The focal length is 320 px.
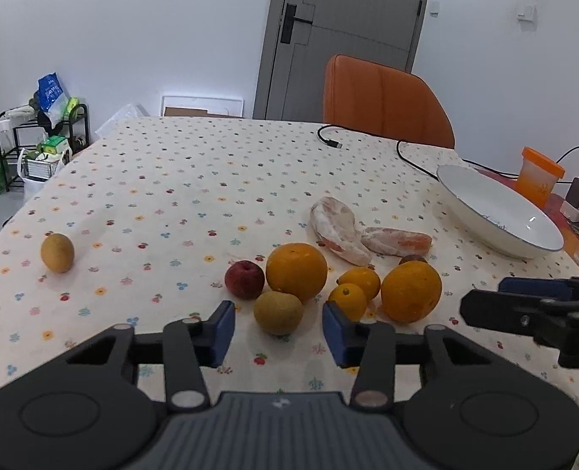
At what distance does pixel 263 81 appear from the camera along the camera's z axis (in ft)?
5.248

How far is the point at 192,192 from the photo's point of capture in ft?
0.995

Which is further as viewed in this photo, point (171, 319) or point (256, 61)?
point (256, 61)

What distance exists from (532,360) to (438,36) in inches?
70.29

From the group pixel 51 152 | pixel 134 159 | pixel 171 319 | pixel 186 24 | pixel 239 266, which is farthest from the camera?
pixel 186 24

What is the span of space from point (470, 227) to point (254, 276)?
0.880ft

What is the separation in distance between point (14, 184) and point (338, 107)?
2.116m

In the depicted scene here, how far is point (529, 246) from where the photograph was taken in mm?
265

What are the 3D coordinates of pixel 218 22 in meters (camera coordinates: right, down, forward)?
(-0.374, -1.144, 1.379)

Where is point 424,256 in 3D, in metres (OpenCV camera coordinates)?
(0.127, 0.021, 0.276)

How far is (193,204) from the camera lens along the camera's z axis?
0.932 feet

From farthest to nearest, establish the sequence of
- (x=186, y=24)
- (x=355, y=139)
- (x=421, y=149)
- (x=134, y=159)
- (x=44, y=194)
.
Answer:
1. (x=186, y=24)
2. (x=421, y=149)
3. (x=355, y=139)
4. (x=134, y=159)
5. (x=44, y=194)

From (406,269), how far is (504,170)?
1184 mm

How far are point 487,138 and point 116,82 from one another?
1.932m

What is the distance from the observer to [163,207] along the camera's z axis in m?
0.271

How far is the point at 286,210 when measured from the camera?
0.996 feet

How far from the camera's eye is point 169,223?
9.94 inches

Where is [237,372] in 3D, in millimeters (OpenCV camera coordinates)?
(-27, 74, 155)

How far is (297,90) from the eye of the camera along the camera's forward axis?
166.1 cm

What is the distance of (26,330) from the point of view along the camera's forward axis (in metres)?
0.135

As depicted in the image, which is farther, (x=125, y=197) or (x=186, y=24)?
(x=186, y=24)

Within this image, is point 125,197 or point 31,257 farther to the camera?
point 125,197

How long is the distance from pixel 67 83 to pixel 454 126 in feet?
7.117
